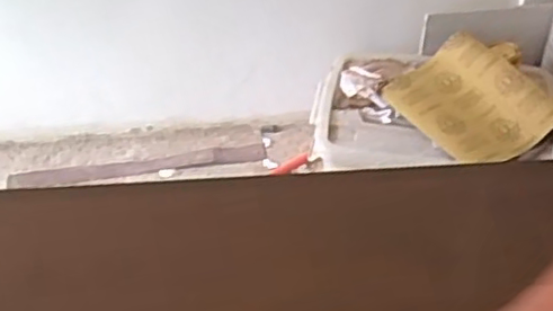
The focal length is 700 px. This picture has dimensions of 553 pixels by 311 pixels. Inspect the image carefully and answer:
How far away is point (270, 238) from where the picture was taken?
65.5 cm

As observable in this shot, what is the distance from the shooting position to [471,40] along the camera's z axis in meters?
1.41

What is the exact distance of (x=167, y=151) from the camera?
5.697 ft

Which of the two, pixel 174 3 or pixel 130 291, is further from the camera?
pixel 174 3

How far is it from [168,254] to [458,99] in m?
0.88

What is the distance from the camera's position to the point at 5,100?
163.4 cm

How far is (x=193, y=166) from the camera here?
5.428ft

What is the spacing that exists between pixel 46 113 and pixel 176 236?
1.13 metres

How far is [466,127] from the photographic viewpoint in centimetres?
133.5

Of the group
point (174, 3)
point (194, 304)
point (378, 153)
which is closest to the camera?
point (194, 304)

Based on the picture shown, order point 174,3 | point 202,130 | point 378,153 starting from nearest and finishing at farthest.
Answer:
point 378,153 < point 174,3 < point 202,130

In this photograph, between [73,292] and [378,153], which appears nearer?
[73,292]

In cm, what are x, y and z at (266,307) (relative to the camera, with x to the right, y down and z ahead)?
(-0.9, 13.2, 61.1)

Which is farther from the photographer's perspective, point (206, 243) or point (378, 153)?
point (378, 153)

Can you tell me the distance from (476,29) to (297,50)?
1.444 feet

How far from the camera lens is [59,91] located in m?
1.64

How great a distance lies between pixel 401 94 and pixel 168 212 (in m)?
0.82

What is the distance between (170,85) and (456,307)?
3.903 feet

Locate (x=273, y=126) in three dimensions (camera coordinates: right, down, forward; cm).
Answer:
(-0.9, -7.3, 177.6)

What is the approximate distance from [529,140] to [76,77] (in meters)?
1.00

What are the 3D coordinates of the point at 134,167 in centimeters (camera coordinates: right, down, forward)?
(-34.0, 2.8, 166.5)

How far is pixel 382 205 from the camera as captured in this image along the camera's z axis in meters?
0.69

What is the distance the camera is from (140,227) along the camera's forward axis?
0.67m
